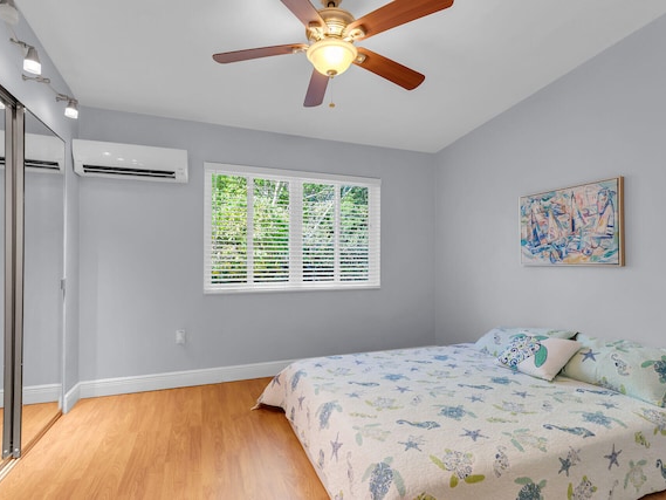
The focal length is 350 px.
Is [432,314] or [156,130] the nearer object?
[156,130]

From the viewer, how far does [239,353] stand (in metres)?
3.52

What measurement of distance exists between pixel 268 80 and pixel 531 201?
96.8 inches

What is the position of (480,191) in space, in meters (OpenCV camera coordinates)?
(1.54, -0.61, 3.72)

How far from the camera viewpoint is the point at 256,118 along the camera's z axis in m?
3.37

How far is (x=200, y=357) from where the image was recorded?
3381mm

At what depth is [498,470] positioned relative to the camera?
1.49 metres

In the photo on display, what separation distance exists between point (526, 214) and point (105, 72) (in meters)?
3.60

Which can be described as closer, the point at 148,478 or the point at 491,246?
the point at 148,478

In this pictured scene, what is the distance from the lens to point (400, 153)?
14.0 feet

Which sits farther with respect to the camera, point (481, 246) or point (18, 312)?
point (481, 246)

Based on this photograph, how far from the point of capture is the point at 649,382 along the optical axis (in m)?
2.14

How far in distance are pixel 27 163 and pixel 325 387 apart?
2.35 metres

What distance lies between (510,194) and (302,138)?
2161mm

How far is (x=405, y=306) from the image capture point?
13.9 feet

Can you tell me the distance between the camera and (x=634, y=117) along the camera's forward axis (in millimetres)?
2465

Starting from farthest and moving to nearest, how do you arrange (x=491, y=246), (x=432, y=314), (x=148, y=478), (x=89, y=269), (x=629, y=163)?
1. (x=432, y=314)
2. (x=491, y=246)
3. (x=89, y=269)
4. (x=629, y=163)
5. (x=148, y=478)

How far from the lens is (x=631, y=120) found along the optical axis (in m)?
2.48

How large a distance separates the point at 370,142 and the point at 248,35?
203cm

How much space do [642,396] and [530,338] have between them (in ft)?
2.35

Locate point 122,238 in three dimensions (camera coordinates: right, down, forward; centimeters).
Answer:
(-190, -11, 313)

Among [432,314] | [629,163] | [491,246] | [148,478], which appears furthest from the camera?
[432,314]

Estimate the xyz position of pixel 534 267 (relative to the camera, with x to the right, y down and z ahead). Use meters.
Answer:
(1.78, 0.15, 3.16)
